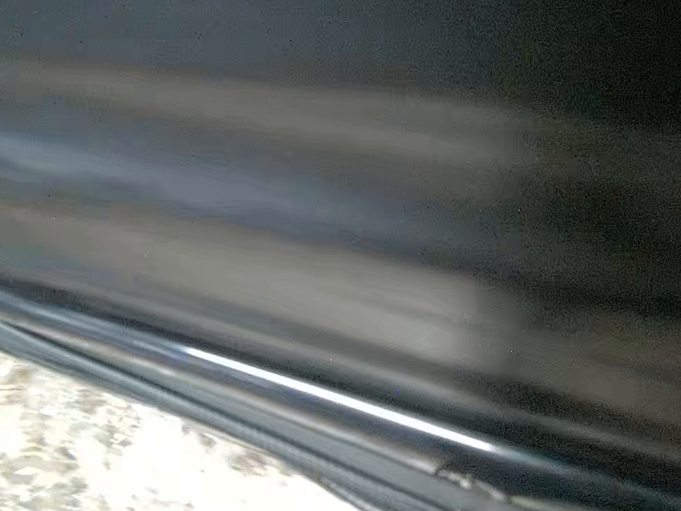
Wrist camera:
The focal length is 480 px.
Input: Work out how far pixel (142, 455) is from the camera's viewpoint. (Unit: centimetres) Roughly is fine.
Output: 22 cm.
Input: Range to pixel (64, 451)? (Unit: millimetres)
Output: 234 mm.
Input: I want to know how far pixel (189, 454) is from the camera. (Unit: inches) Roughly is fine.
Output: 8 in.
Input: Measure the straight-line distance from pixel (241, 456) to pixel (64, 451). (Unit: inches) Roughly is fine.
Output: 3 in.
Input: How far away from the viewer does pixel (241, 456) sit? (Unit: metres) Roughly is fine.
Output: 0.21 m.
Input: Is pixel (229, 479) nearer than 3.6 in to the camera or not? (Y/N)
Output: N.
